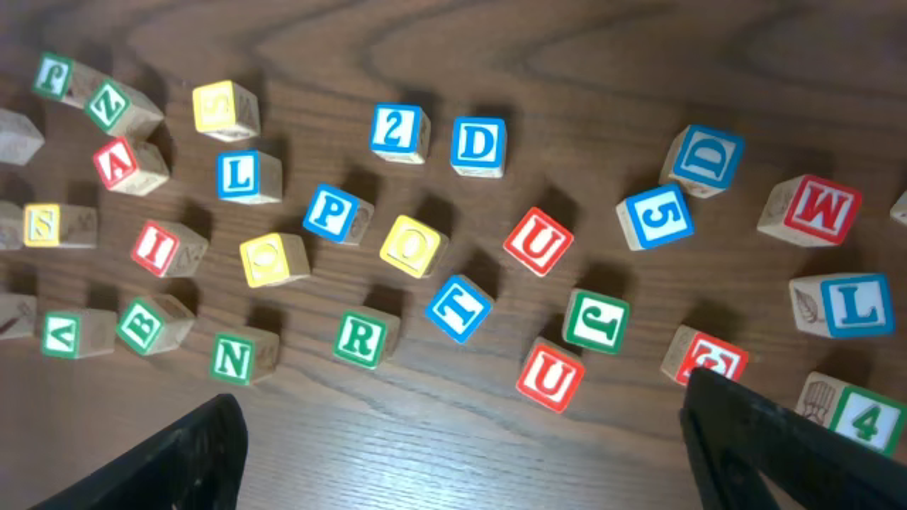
The vertical direction in the picture that takes the green-lettered cube at [597, 316] to the light-wood cube at [58, 224] is up.
The photo shows the yellowish cube at [414, 247], relative to the light-wood cube at [58, 224], on the right.
Moving the green-lettered cube at [597, 316] over to the light-wood cube at [58, 224] requires a horizontal shift in the frame to the left.
